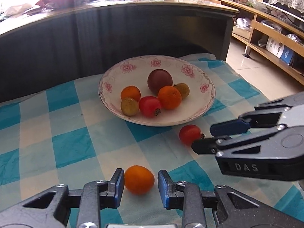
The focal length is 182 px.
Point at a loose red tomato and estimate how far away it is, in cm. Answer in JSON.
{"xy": [190, 134], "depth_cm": 21.6}
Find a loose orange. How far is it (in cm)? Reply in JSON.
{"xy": [139, 179], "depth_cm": 17.6}
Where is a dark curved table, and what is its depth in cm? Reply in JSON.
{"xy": [90, 34], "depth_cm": 26.4}
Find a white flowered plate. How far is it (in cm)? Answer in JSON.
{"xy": [190, 118], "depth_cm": 22.1}
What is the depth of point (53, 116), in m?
0.26
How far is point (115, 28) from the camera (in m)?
0.27
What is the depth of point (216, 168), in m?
0.21
